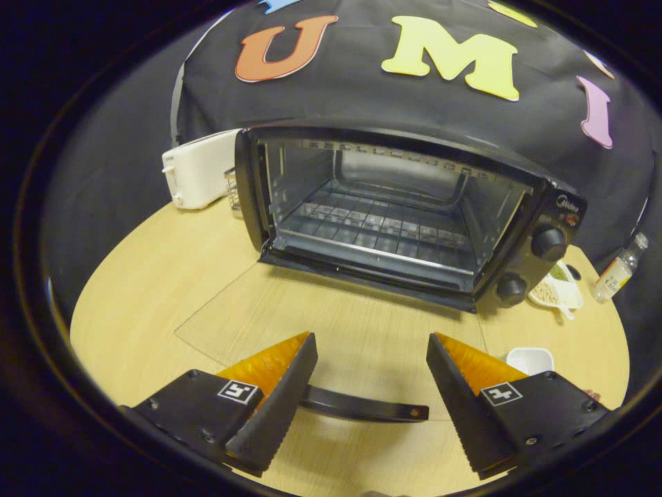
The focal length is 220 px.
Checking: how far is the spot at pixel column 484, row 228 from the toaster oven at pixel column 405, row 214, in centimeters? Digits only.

13.6

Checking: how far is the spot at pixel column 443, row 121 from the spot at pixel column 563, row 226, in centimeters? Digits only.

43.4

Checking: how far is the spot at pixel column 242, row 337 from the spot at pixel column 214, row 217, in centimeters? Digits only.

29.4

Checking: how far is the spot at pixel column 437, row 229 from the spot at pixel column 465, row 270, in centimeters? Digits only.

8.6

